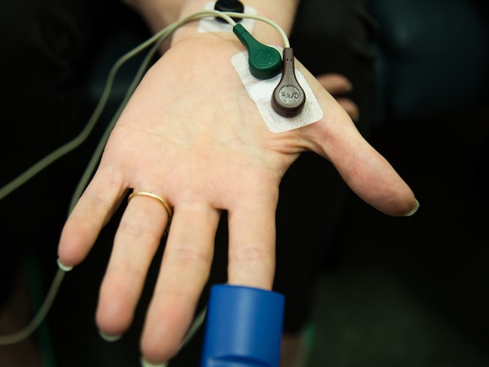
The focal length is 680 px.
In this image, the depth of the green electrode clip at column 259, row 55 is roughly 329 mm.
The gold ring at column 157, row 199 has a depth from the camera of 298 mm.
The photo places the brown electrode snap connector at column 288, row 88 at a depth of 316 mm.
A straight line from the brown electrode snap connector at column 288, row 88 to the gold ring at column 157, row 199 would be 81 mm long.
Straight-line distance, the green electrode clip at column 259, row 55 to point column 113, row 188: 96 mm.
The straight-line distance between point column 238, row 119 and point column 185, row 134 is 26 mm.
